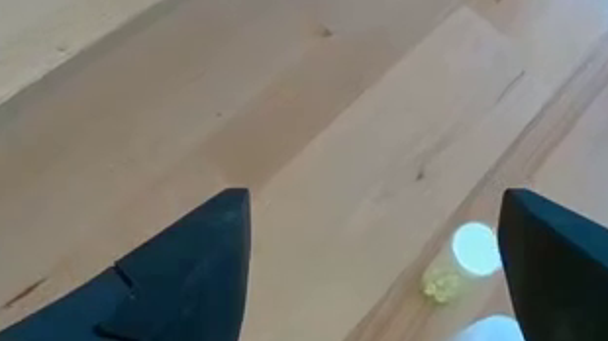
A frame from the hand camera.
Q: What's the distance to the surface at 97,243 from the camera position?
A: 35.1 centimetres
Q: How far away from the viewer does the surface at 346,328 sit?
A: 35.1 centimetres
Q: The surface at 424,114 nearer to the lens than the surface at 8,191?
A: No
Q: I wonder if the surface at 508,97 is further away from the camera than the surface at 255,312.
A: Yes
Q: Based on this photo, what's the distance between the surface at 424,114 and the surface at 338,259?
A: 11.9 centimetres
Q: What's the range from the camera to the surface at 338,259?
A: 36.7 centimetres
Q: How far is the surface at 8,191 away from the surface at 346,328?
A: 20.1 centimetres
